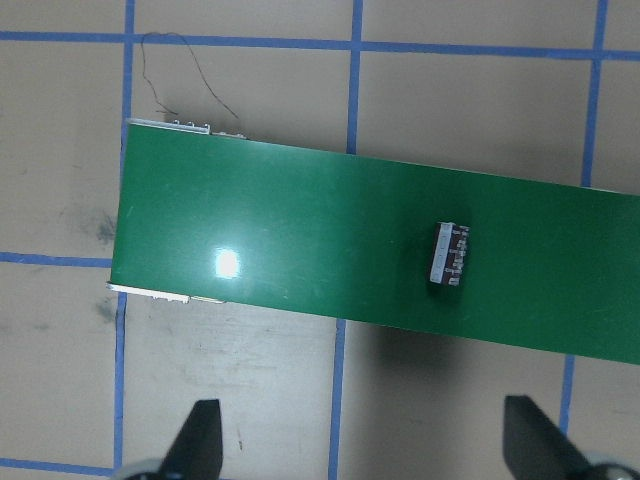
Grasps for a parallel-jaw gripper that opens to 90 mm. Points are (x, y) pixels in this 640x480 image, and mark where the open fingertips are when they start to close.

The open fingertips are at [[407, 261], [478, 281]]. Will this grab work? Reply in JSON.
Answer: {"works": true}

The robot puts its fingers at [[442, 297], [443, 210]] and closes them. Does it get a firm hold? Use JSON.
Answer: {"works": true}

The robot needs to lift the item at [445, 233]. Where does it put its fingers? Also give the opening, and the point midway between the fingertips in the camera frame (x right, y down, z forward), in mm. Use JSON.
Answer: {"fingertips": [[419, 248], [473, 257]], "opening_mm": 49, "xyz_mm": [110, 13, 416]}

